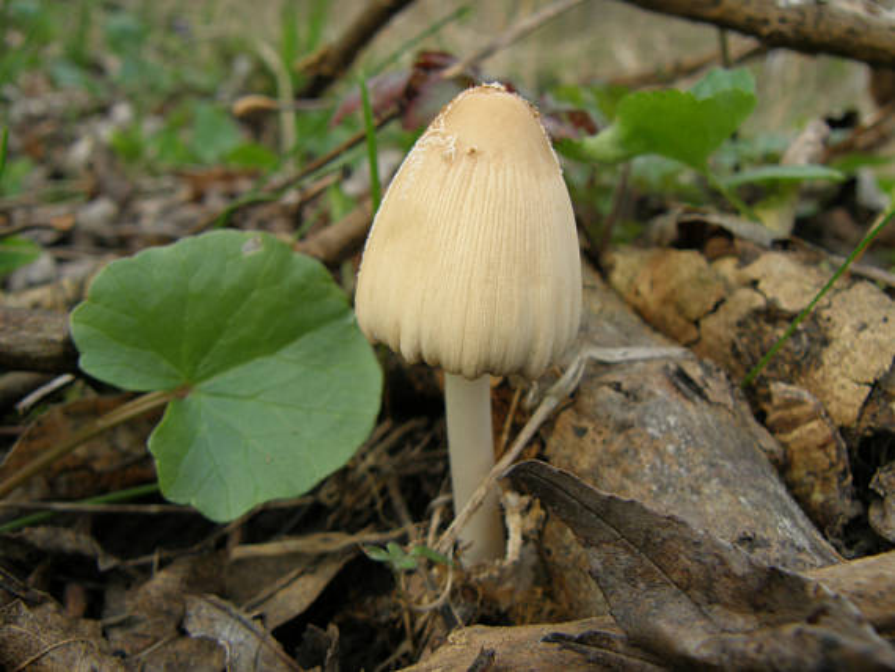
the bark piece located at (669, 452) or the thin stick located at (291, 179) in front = the bark piece
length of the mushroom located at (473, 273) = 6.5 cm
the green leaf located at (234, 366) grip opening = 4.3 cm
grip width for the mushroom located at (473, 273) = 3.0 cm
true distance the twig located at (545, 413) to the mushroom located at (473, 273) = 3.6 cm
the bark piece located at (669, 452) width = 4.2 cm
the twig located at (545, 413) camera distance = 13.3 cm
